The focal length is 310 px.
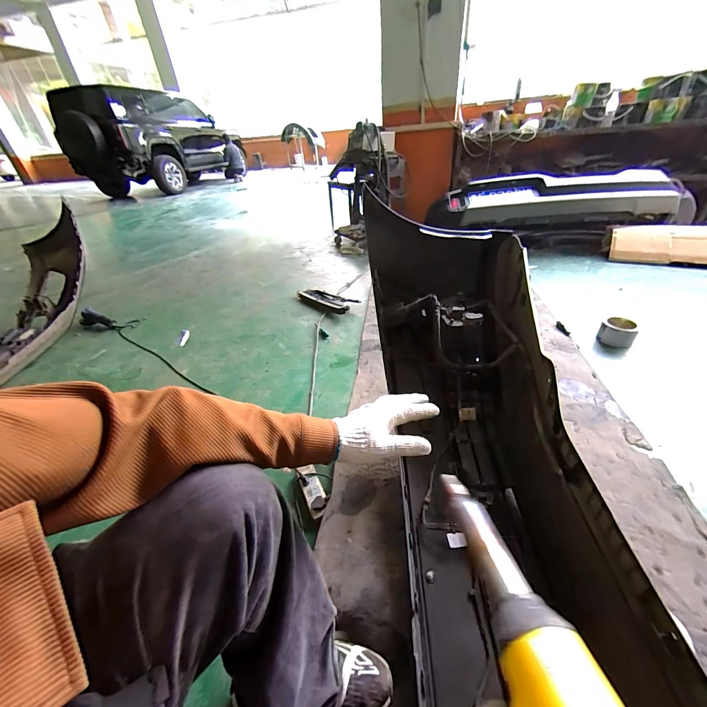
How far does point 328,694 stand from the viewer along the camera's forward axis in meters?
0.467

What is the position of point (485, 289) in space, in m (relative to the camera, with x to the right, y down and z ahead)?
(0.420, -0.204, 0.985)

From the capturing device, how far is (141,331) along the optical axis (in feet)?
5.858

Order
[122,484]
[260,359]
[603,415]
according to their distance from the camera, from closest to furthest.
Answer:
1. [122,484]
2. [603,415]
3. [260,359]

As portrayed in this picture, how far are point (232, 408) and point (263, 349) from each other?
122.5 centimetres

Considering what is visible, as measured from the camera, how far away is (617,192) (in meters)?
2.060

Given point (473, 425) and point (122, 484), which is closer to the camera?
point (122, 484)

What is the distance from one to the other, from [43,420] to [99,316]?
2.013 metres

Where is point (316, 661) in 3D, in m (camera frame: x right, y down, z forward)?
(-0.059, 0.498, 0.500)

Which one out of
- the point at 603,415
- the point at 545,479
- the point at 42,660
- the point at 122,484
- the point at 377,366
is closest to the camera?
the point at 42,660

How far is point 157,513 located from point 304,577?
0.247 meters

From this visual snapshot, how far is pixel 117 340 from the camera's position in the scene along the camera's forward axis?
171.9cm

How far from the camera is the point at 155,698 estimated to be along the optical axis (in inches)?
10.92

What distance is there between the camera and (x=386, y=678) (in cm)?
53.1

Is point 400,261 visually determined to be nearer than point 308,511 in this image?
No

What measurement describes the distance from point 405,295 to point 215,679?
3.404ft

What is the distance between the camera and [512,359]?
101.1 cm

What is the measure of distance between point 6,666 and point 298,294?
6.418 feet

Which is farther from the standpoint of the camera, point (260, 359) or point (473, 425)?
point (260, 359)

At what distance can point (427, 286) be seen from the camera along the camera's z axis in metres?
1.022

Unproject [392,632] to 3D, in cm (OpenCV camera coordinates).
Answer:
(7.6, 54.7, 60.7)

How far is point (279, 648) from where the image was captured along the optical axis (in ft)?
1.348

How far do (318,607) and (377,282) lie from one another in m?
0.862
